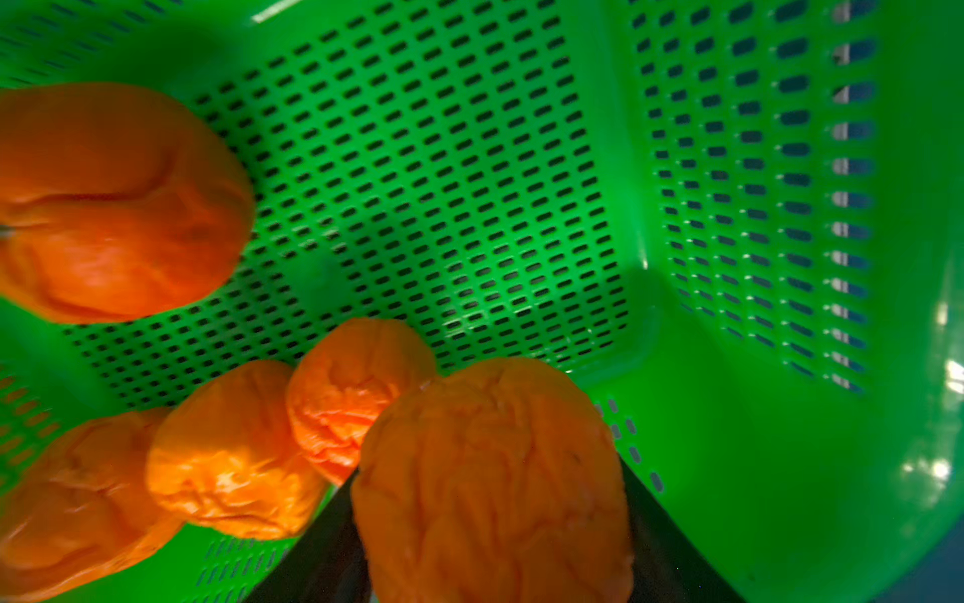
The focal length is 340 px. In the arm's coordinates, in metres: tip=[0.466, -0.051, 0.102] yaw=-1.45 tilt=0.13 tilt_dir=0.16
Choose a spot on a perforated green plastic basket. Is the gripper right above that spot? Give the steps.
Perforated green plastic basket: pixel (644, 193)
Spot straight below the gripper: (485, 333)
Gap right in the picture ≈ 0.068 m
Gap up in the picture ≈ 0.066 m
Picture right, in the arm's axes = (cos(yaw), sin(yaw)) = (cos(-1.45), sin(-1.45)) = (0.121, -0.993)
Picture up, in the arm's axes = (-sin(yaw), cos(yaw)) = (0.993, 0.121)
Move = gap right × picture right + gap up × picture up = 0.068 × (0.121, -0.993) + 0.066 × (0.993, 0.121) = (0.074, -0.060) m
Goal = tip + move = (0.466, -0.051) + (0.074, -0.060) = (0.540, -0.111) m
Distance to move = √(0.074² + (-0.060)²) = 0.095 m
Lined up (within 0.02 m)? 0.095 ≥ 0.02, so no
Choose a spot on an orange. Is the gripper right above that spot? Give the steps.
Orange: pixel (490, 497)
Spot straight below the gripper: (485, 333)
Gap right in the picture ≈ 0.002 m
Gap up in the picture ≈ 0.023 m (as if seen from straight overhead; perspective puts the point's pixel below the landing spot)
Picture right, in the arm's axes = (cos(yaw), sin(yaw)) = (cos(-1.45), sin(-1.45)) = (0.121, -0.993)
Picture up, in the arm's axes = (-sin(yaw), cos(yaw)) = (0.993, 0.121)
Move = gap right × picture right + gap up × picture up = 0.002 × (0.121, -0.993) + 0.023 × (0.993, 0.121) = (0.023, 0.001) m
Goal = tip + move = (0.466, -0.051) + (0.023, 0.001) = (0.489, -0.050) m
Distance to move = √(0.023² + 0.001²) = 0.023 m
Lined up (within 0.02 m)? 0.023 ≥ 0.02, so no
